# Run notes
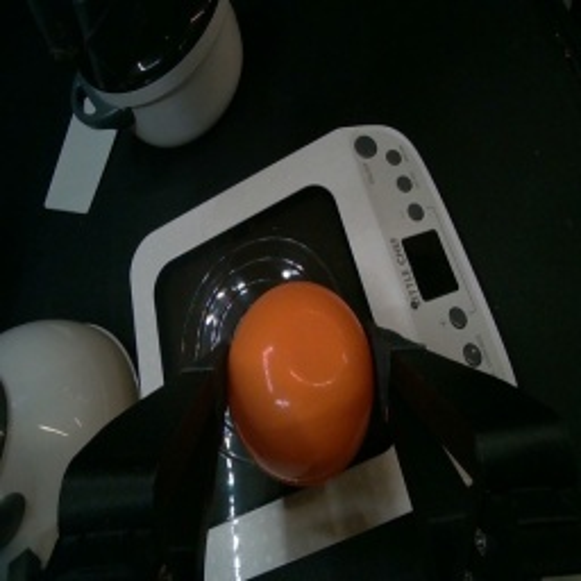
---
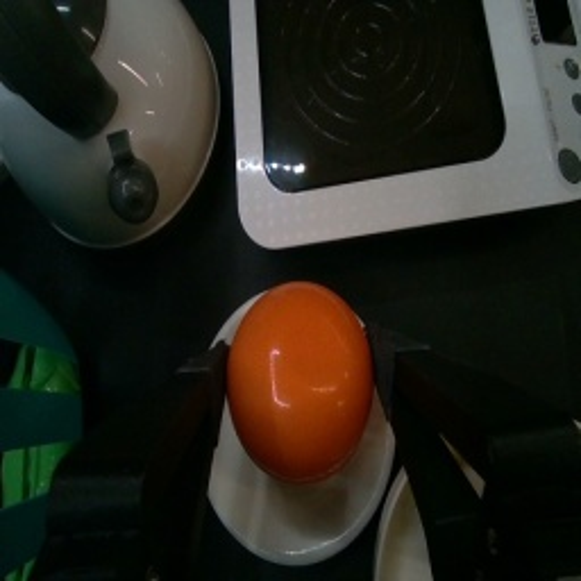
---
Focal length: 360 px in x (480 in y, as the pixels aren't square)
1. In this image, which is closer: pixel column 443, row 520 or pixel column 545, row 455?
pixel column 545, row 455
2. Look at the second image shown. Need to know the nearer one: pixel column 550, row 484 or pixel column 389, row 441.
pixel column 550, row 484
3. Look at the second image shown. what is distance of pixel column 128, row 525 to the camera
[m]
0.069
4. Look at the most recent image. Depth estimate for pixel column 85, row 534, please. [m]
0.069
